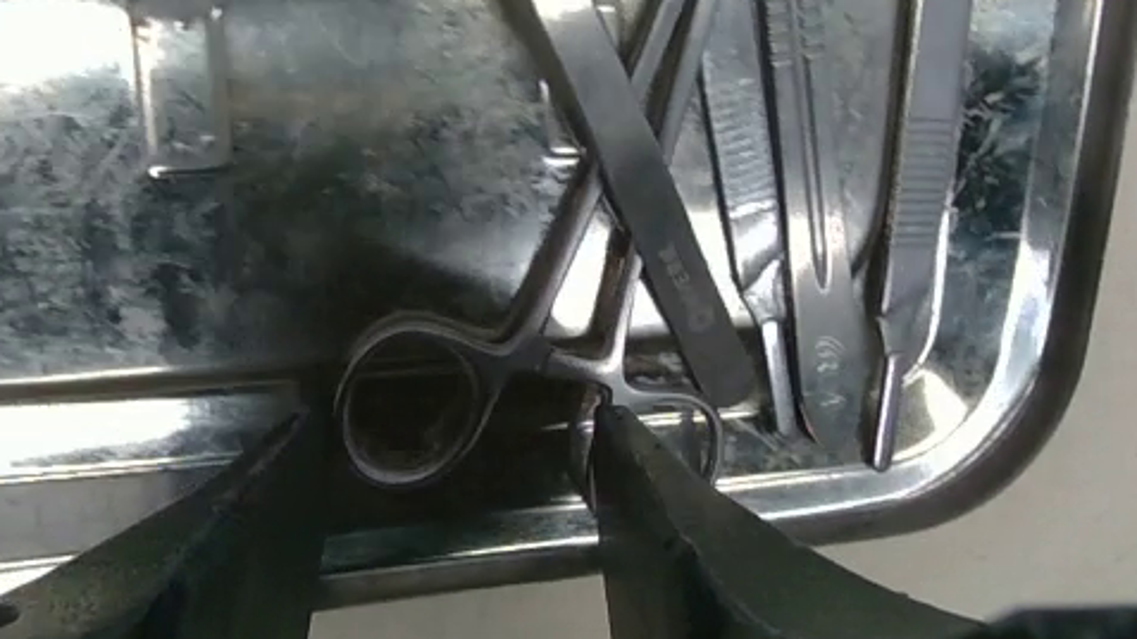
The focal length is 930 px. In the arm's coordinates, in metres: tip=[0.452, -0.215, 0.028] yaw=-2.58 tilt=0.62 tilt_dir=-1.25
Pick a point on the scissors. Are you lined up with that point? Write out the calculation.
Scissors: at (482, 361)
Spot straight below the gripper: (461, 409)
Offset right in the image ≈ 0.004 m
Offset up in the image ≈ 0.008 m
Image right, in the arm's axes = (cos(yaw), sin(yaw)) = (cos(-2.58), sin(-2.58)) = (-0.846, -0.533)
Image up, in the arm's axes = (-sin(yaw), cos(yaw)) = (0.533, -0.846)
Move = offset right × image right + offset up × image up = 0.004 × (-0.846, -0.533) + 0.008 × (0.533, -0.846) = (0.001, -0.009) m
Goal = tip + move = (0.452, -0.215) + (0.001, -0.009) = (0.453, -0.224) m
Length of the move = √(0.001² + (-0.009)²) = 0.009 m
Lined up (within 0.02 m)? 0.009 < 0.02, so yes
